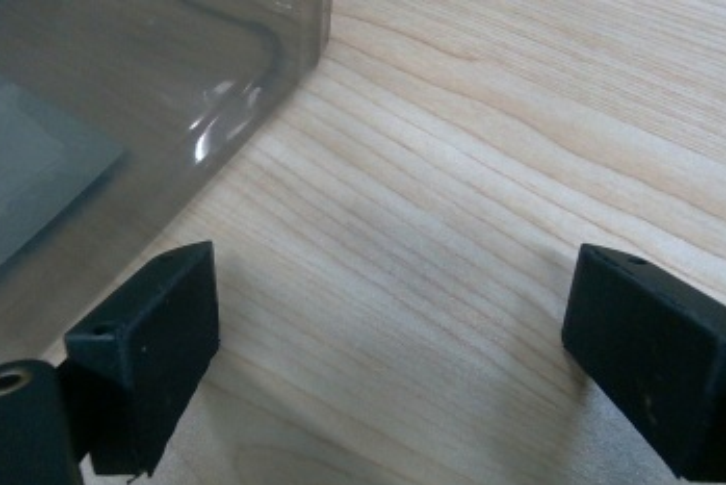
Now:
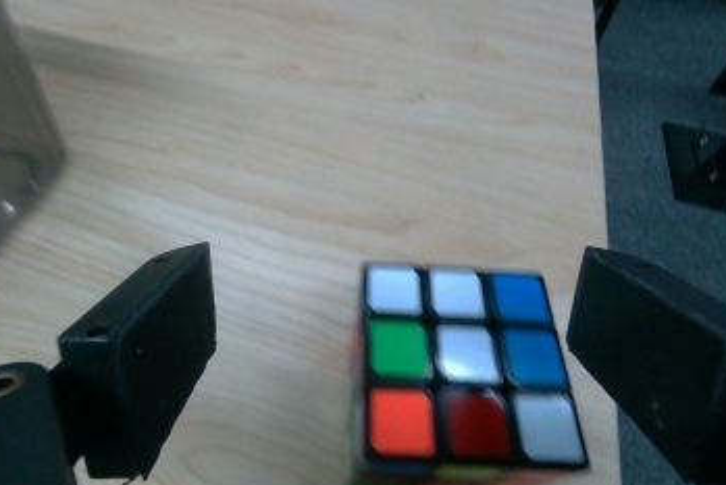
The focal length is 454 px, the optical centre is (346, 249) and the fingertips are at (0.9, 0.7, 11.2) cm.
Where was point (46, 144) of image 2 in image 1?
[301, 19]
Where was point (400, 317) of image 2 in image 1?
out of view
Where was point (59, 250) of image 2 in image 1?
[301, 188]
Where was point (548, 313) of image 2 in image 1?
out of view
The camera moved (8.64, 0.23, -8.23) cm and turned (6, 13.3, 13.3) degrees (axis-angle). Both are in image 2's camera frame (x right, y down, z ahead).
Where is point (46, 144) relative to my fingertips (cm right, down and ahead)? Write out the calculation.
Match in image 1: (301, 19)
Lens distortion: small
Corrected for the turn = (301, 19) rotated by (-6, -13.3, -13.3) degrees = (147, 92)
Shift in x = 147 − 46 = 101 px
Pixels from centre = 147 − 346 = -199 px
Depth = (focal length × move right − pixels from centre × move ahead) / shift = (454 × 8.64 − (-199) × (-8.23)) / 101 = (3922.56 − 1637.77) / 101 = 2284.79 / 101 = 22.6 cm
Right of the camera ≈ -15.1 cm
Down from the camera ≈ -5.3 cm
From the fingertips = (right, down, depth) − fingertips = (-15.1, -5.3, 22.6) − (0.9, 0.7, 11.2) = (-16.0, -6.0, 11.4) cm
Between the fingers? no
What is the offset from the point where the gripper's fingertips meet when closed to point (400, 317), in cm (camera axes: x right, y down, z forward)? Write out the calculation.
Match in image 1: out of view, so can't triangulate
Depth by eye ≈ 12.7 cm
Right of the camera = (x − centre x) × depth / focal length = (400 − 346) × 12.7 / 454 = 1.5 cm
Down from the camera = (y − centre y) × depth / focal length = (317 − 249) × 12.7 / 454 = 1.9 cm
From the fingertips = (right, down, depth) − fingertips = (1.5, 1.9, 12.7) − (0.9, 0.7, 11.2) = (0.6, 1.2, 1.5) cm
Between the fingers? maybe
